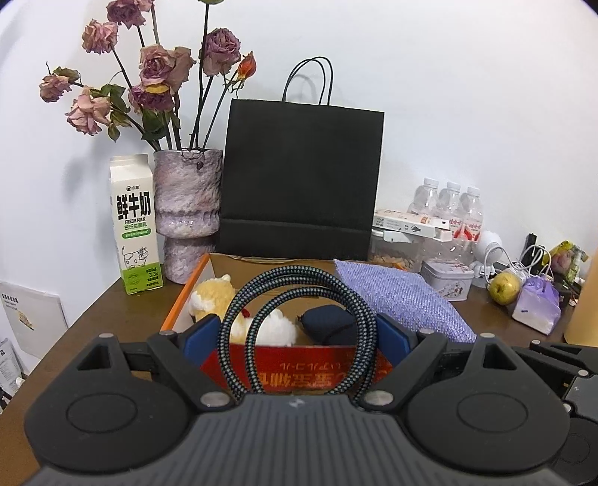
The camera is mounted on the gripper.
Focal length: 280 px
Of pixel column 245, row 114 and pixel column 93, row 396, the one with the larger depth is pixel column 245, row 114.
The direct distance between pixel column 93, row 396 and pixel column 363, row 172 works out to 0.442 m.
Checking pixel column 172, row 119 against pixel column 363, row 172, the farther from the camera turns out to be pixel column 363, row 172.
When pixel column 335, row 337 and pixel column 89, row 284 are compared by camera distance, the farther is pixel column 89, row 284.
